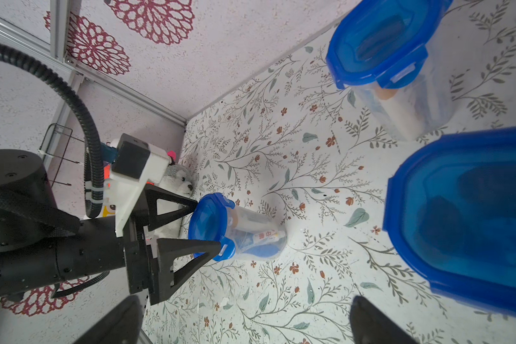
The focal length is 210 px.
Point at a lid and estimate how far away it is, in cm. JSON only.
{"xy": [468, 224], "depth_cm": 12.3}
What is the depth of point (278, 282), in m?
0.361
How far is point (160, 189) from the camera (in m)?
0.289
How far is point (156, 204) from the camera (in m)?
0.291
